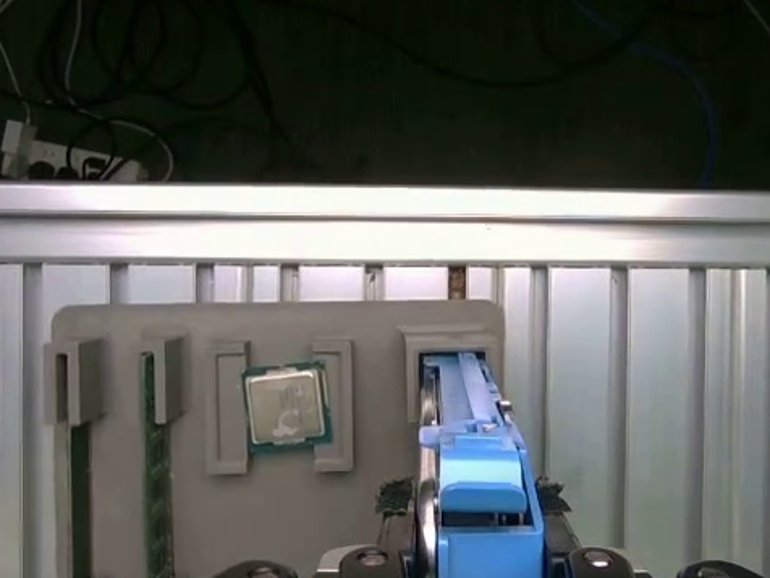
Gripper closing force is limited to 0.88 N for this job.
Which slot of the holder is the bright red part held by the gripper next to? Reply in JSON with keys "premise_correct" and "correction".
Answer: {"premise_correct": false, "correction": "The part at the gripper is blue, not red."}
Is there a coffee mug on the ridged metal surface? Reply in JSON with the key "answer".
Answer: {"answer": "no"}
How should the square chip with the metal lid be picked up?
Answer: Gently, by its edges
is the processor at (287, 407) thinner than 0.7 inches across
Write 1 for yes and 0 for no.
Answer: 0
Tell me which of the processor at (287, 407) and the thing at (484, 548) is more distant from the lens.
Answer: processor
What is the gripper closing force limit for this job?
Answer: 0.88 N
